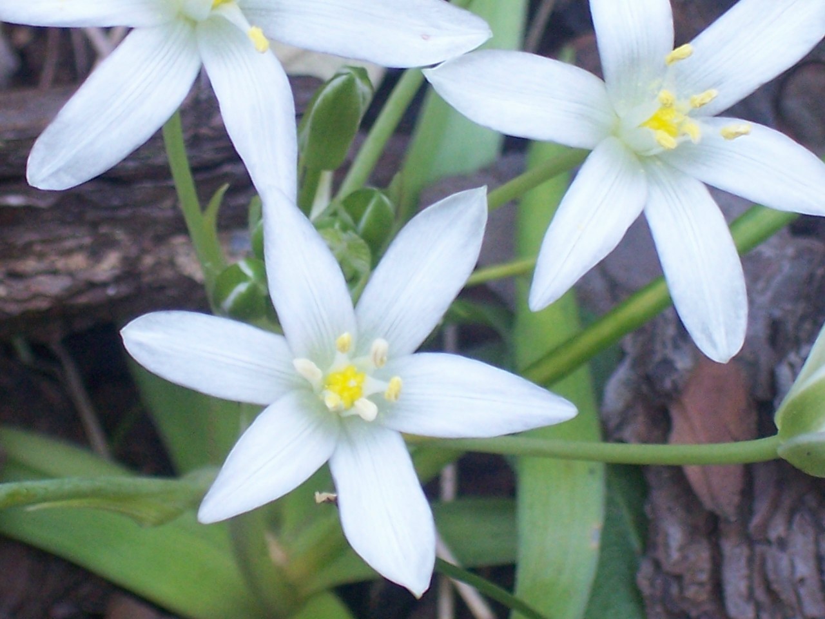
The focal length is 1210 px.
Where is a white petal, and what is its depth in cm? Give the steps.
Position in the image: (697, 261)
Edge pixels: (660, 164), (730, 356)
Size in pixels = √((730 − 660)² + (356 − 164)²) = 204 px
True size ≈ 1.7 cm
Distance = focal length × true size ÷ size in pixels = 1210 × 1.7 ÷ 204 = 10.1 cm
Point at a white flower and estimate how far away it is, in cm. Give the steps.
Position in the image: (347, 380)
Edge pixels: (126, 347), (572, 407)
Size in pixels = √((572 − 126)² + (407 − 347)²) = 450 px
True size ≈ 3.6 cm
Distance = focal length × true size ÷ size in pixels = 1210 × 3.6 ÷ 450 = 9.7 cm
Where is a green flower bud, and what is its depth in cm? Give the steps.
Position in the image: (333, 118)
Edge pixels: (310, 168), (359, 67)
Size in pixels = √((359 − 310)² + (168 − 67)²) = 112 px
True size ≈ 1.0 cm
Distance = focal length × true size ÷ size in pixels = 1210 × 1.0 ÷ 112 = 10.8 cm
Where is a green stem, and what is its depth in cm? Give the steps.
Position in the image: (619, 451)
Edge pixels: (407, 438), (774, 454)
Size in pixels = √((774 − 407)² + (454 − 438)²) = 367 px
True size ≈ 3.1 cm
Distance = focal length × true size ÷ size in pixels = 1210 × 3.1 ÷ 367 = 10.2 cm
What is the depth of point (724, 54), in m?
0.11
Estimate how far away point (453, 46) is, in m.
0.10
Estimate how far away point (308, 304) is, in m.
0.10
